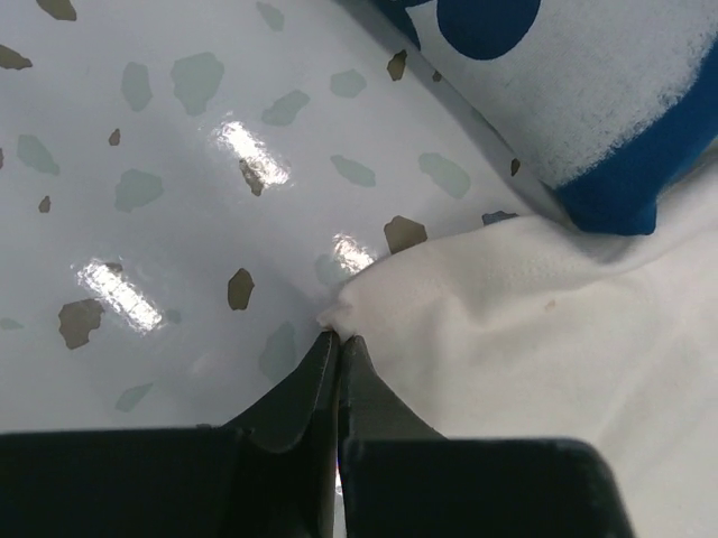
**Depth check: is the surface at x=263, y=85 in front of the surface at x=631, y=452 from the camera's point of view?
A) Yes
B) No**
A) Yes

**What distance separates the surface at x=586, y=417 from the camera?
A) 16.7 centimetres
B) 11.6 centimetres**
A) 16.7 centimetres

**How far away from the viewer does the surface at x=432, y=101 sit?
A) 8.6 centimetres
B) 44.0 centimetres
C) 14.9 centimetres
D) 25.6 centimetres**
C) 14.9 centimetres

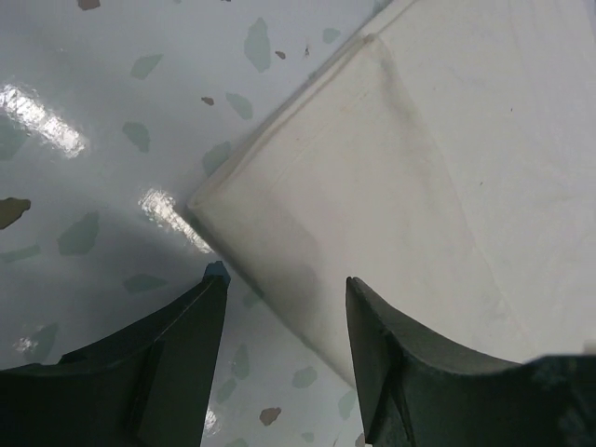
**Depth check: is the surface at x=562, y=308 in front of the surface at x=159, y=115 from the camera's point of view?
A) No
B) Yes**
A) No

**What distance separates the surface at x=531, y=59 from the camera?
A) 8.2 centimetres
B) 27.7 centimetres
C) 4.4 centimetres
D) 15.0 centimetres**
B) 27.7 centimetres

**How far away from the viewer does the surface at x=480, y=261 sit?
A) 38.9 centimetres
B) 25.2 centimetres**
B) 25.2 centimetres

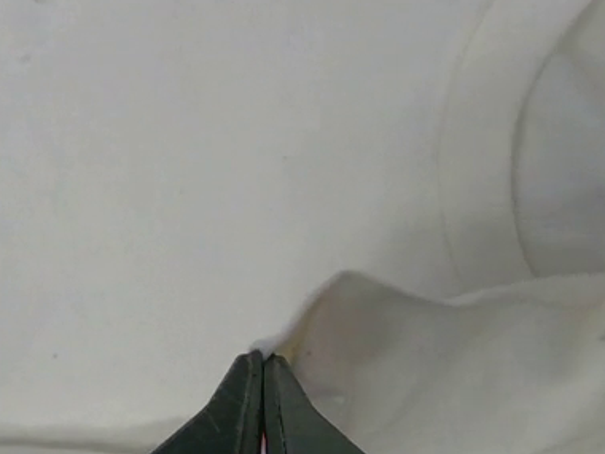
**Depth check: is the surface at x=416, y=158 in front of the surface at x=136, y=96 from the camera's point of view?
A) Yes
B) No**
A) Yes

**What distance separates the surface at x=460, y=290 from the camera?
A) 20.9 centimetres
B) 10.1 centimetres**
A) 20.9 centimetres

**How far away from the viewer does the surface at x=214, y=451 sit?
A) 4.3 centimetres
B) 2.2 centimetres
C) 8.4 centimetres**
C) 8.4 centimetres

